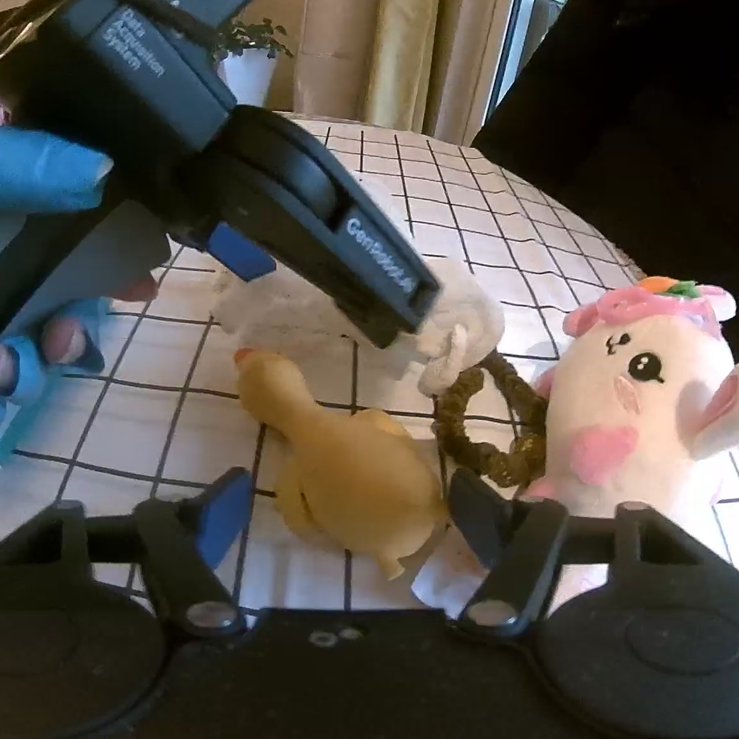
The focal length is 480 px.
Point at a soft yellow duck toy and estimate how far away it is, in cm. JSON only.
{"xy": [355, 485], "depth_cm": 15.2}
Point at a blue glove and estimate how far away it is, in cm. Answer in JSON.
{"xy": [14, 174], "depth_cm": 7.3}
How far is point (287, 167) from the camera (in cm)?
10.2
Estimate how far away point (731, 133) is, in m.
0.32
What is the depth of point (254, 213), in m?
0.11
